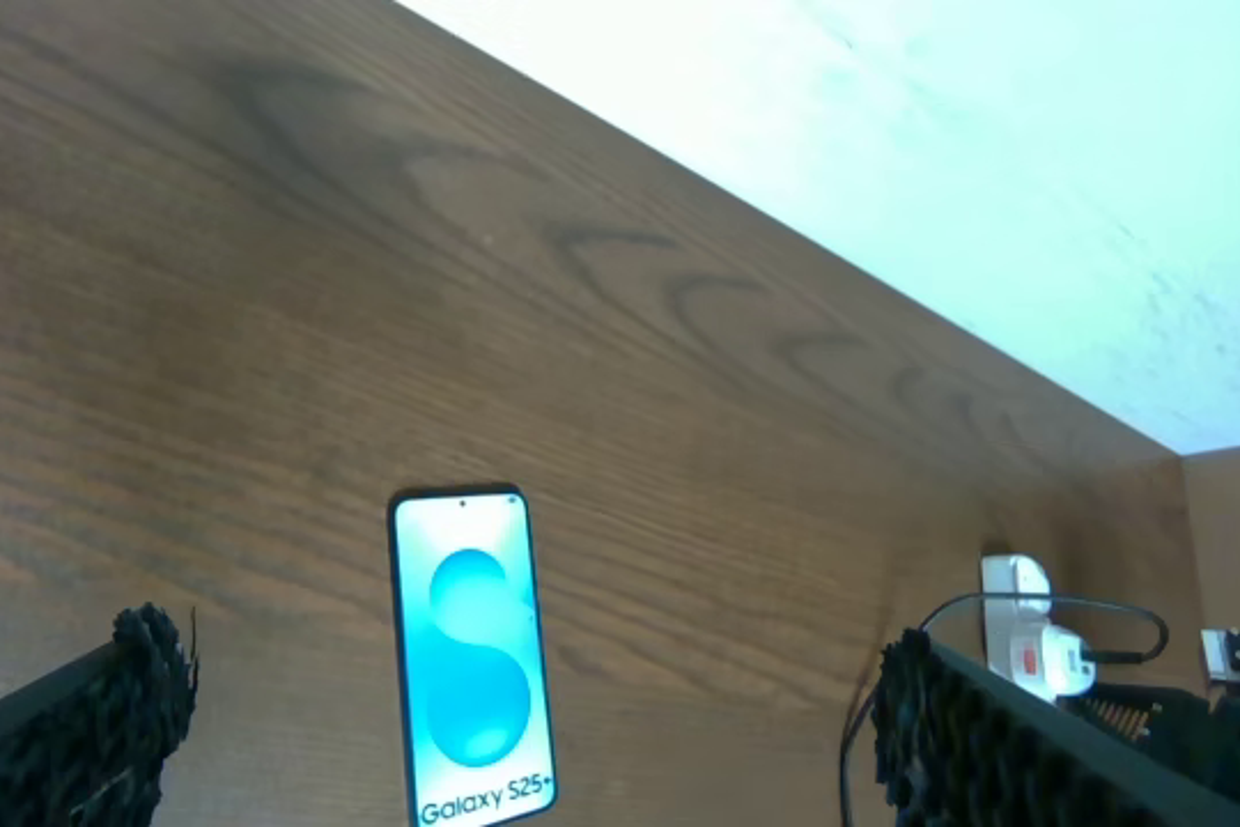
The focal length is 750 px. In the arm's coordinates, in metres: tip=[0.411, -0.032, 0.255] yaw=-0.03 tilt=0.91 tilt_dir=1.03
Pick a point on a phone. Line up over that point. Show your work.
Phone: pixel (469, 635)
Where the gripper would land: (196, 652)
Offset right in the image ≈ 0.122 m
Offset up in the image ≈ 0.010 m
Image right, in the arm's axes = (cos(yaw), sin(yaw)) = (cos(-0.03), sin(-0.03)) = (1.000, -0.030)
Image up, in the arm's axes = (-sin(yaw), cos(yaw)) = (0.030, 1.000)
Move = offset right × image right + offset up × image up = 0.122 × (1.000, -0.030) + 0.010 × (0.030, 1.000) = (0.122, 0.006) m
New position = tip + move = (0.411, -0.032) + (0.122, 0.006) = (0.533, -0.026) m
Distance to move = √(0.122² + 0.006²) = 0.122 m
Already lined up (within 0.02 m)? 0.122 ≥ 0.02, so no
